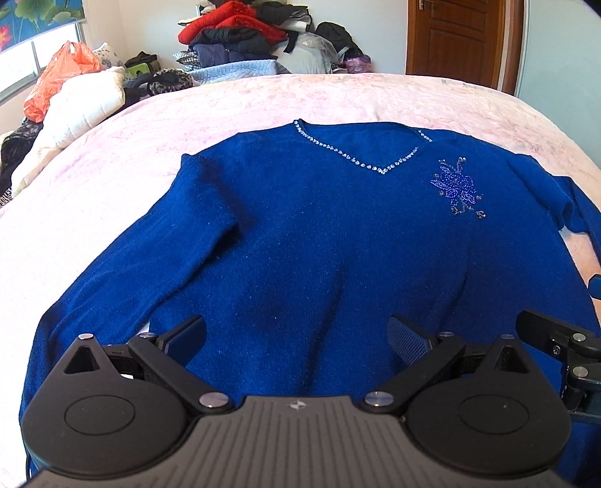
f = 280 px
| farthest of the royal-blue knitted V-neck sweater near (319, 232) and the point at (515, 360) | royal-blue knitted V-neck sweater near (319, 232) |
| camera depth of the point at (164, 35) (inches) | 74 |
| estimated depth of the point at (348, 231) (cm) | 24 |
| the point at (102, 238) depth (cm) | 27 |
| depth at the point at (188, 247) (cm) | 23 |
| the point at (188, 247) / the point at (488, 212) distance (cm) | 30 |
